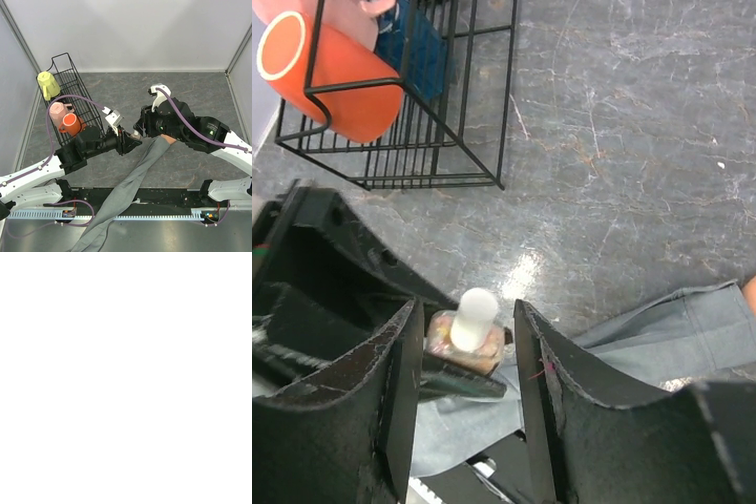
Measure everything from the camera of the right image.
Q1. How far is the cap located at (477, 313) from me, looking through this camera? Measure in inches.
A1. Maybe 6.5 in.

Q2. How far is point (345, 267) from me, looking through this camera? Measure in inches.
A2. Maybe 6.9 in.

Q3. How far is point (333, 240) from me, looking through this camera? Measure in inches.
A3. Maybe 6.3 in.

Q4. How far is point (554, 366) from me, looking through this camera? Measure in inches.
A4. Maybe 3.5 in.

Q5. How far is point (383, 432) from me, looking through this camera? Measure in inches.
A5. Maybe 3.1 in.

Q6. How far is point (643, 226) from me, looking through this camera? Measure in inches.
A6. Maybe 17.7 in.

